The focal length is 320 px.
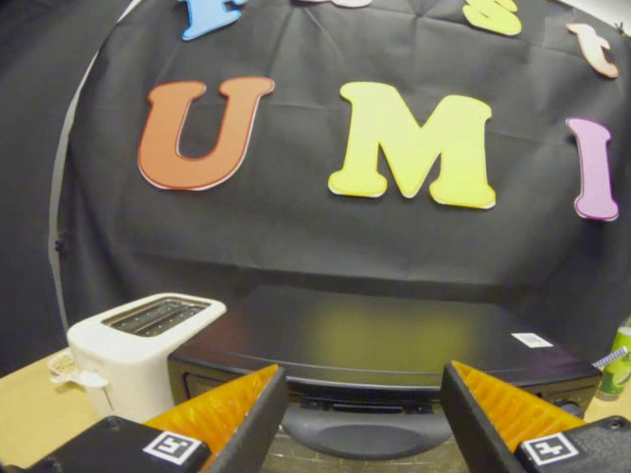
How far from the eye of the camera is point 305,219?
593 mm

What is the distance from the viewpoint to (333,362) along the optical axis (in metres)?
0.20

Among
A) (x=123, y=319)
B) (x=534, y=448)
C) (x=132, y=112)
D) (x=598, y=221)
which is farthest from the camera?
(x=132, y=112)

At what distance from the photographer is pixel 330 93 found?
2.089 ft

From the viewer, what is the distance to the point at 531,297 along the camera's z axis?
1.770 ft

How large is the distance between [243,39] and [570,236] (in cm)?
95.2

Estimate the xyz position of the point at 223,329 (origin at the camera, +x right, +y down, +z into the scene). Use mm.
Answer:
(-77, 85, 245)

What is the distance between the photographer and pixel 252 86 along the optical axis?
2.105 ft

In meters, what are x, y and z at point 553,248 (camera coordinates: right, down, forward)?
(0.491, 0.021, 0.537)

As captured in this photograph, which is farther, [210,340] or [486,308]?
[486,308]

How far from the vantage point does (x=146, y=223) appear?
0.61m

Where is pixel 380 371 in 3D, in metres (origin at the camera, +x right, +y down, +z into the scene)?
(0.038, 0.098, 0.182)

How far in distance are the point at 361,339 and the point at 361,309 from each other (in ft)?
0.27

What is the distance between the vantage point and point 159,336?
0.886ft

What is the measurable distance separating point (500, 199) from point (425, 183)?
162 mm

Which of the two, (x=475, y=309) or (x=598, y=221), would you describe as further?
(x=598, y=221)

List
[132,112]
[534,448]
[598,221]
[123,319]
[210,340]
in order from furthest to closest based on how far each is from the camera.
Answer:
[132,112] > [598,221] > [123,319] > [210,340] > [534,448]

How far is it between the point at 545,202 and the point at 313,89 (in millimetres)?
575

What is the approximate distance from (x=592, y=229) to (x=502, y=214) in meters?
0.26

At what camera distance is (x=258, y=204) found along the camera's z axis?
1.979 feet

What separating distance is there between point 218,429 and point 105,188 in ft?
2.43

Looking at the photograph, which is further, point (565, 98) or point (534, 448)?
point (565, 98)

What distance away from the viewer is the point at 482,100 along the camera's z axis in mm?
616
